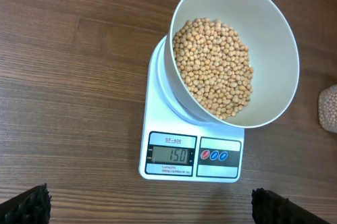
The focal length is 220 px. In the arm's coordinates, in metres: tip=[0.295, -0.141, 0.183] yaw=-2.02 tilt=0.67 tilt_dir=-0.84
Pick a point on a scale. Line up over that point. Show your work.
Scale: pixel (157, 101)
Going straight down, the gripper lands at: (111, 170)
Gap right in the image ≈ 0.052 m
Gap up in the image ≈ 0.088 m
Image right, in the arm's axes = (cos(yaw), sin(yaw)) = (cos(-2.02), sin(-2.02)) = (-0.434, -0.901)
Image up, in the arm's axes = (-sin(yaw), cos(yaw)) = (0.901, -0.434)
Move = gap right × image right + gap up × image up = 0.052 × (-0.434, -0.901) + 0.088 × (0.901, -0.434) = (0.057, -0.085) m
Target = tip + move = (0.295, -0.141) + (0.057, -0.085) = (0.352, -0.226) m
Length of the move = √(0.057² + (-0.085)²) = 0.102 m
Lined up to begin with (within 0.02 m)? 0.102 ≥ 0.02, so no
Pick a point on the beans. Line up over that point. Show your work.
Beans: pixel (214, 60)
Going straight down, the gripper lands at: (111, 170)
Gap right in the image ≈ 0.116 m
Gap up in the image ≈ 0.138 m
Image right, in the arm's axes = (cos(yaw), sin(yaw)) = (cos(-2.02), sin(-2.02)) = (-0.434, -0.901)
Image up, in the arm's axes = (-sin(yaw), cos(yaw)) = (0.901, -0.434)
Move = gap right × image right + gap up × image up = 0.116 × (-0.434, -0.901) + 0.138 × (0.901, -0.434) = (0.074, -0.164) m
Target = tip + move = (0.295, -0.141) + (0.074, -0.164) = (0.369, -0.305) m
Length of the move = √(0.074² + (-0.164)²) = 0.180 m
Lined up to begin with (within 0.02 m)? 0.180 ≥ 0.02, so no
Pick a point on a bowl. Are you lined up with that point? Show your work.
Bowl: pixel (277, 60)
Going straight down, the gripper lands at: (111, 170)
Gap right in the image ≈ 0.195 m
Gap up in the image ≈ 0.141 m
Image right, in the arm's axes = (cos(yaw), sin(yaw)) = (cos(-2.02), sin(-2.02)) = (-0.434, -0.901)
Image up, in the arm's axes = (-sin(yaw), cos(yaw)) = (0.901, -0.434)
Move = gap right × image right + gap up × image up = 0.195 × (-0.434, -0.901) + 0.141 × (0.901, -0.434) = (0.042, -0.237) m
Target = tip + move = (0.295, -0.141) + (0.042, -0.237) = (0.337, -0.378) m
Length of the move = √(0.042² + (-0.237)²) = 0.241 m
Lined up (within 0.02 m)? 0.241 ≥ 0.02, so no
